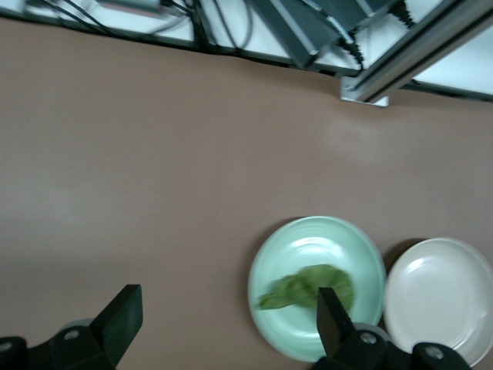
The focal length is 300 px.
What is the current distance between the fingertips and the lettuce? Tell me briefly.
It's 28.3cm.
